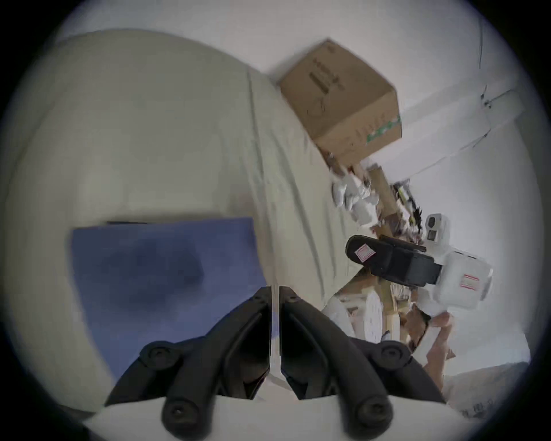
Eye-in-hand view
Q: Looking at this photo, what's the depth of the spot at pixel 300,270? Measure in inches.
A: 12.1
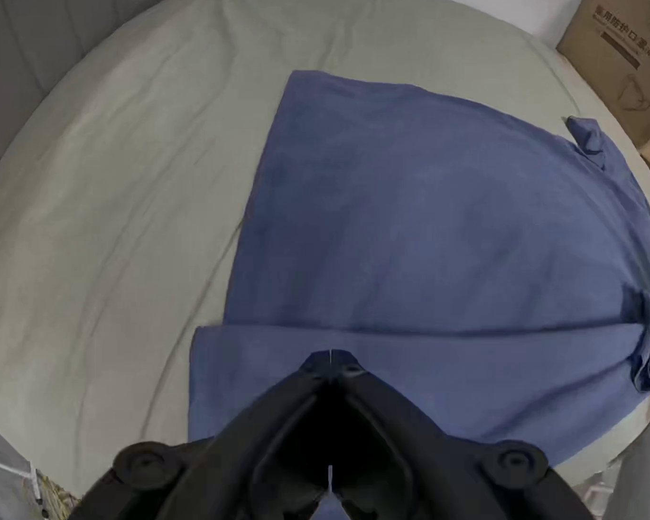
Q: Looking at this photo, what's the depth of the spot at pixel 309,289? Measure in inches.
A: 6.8
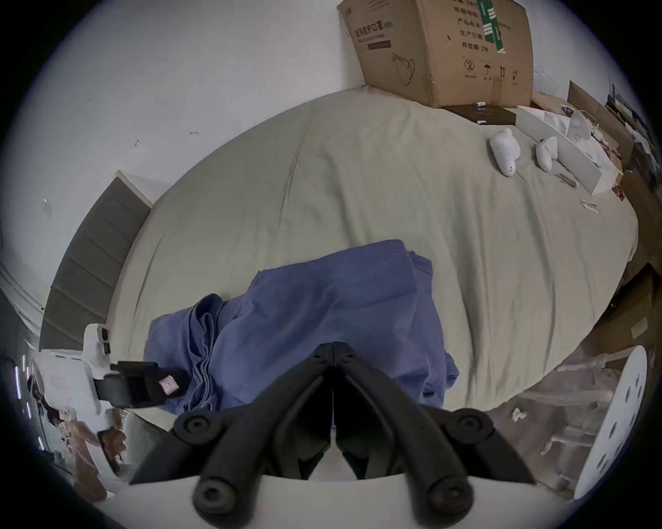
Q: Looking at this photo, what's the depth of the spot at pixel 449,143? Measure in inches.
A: 10.9
